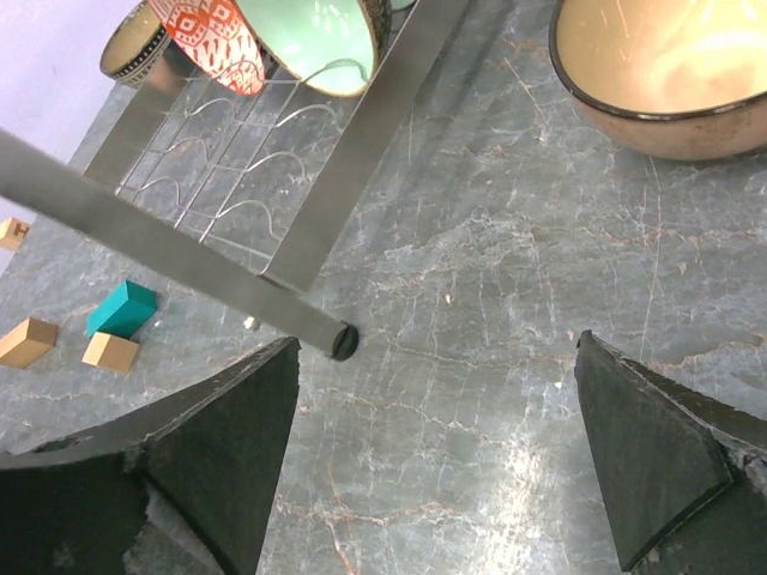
Prompt: Which horizontal direction in the frame leads the red-patterned bowl at (203, 23) to the pale green bowl at (322, 36)?
Response: right

Prompt: To bring the tan bowl at (700, 77) to the pale green bowl at (322, 36), is the motion to the right or to the left in the image?
Response: left

Prompt: Which horizontal direction in the frame leads the teal block at (125, 310) to the pale green bowl at (322, 36)?
Response: right

Prompt: quick depth q: does the teal block at (125, 310) need to go farther from the cam or closer to the cam to get to the tan bowl at (700, 77)?
Response: closer

Prompt: which direction in depth does the tan bowl at (700, 77) travel to get to the red-patterned bowl at (203, 23): farther from the camera or closer to it?
Response: farther

Prompt: In the wrist camera image, which vertical direction is the teal block at (125, 310) from the red-patterned bowl at (203, 23)? Reply with down or up.
Response: down

